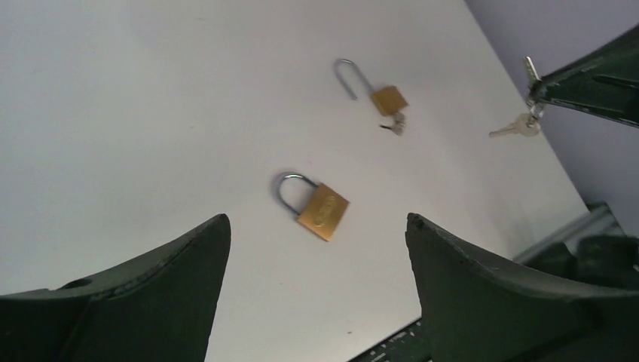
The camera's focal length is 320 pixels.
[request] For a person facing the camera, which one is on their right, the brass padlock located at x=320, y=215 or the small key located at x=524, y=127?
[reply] the brass padlock
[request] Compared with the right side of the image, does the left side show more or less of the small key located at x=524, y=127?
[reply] less
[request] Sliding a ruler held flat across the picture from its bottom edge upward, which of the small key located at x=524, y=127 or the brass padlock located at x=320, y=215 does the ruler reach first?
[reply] the brass padlock
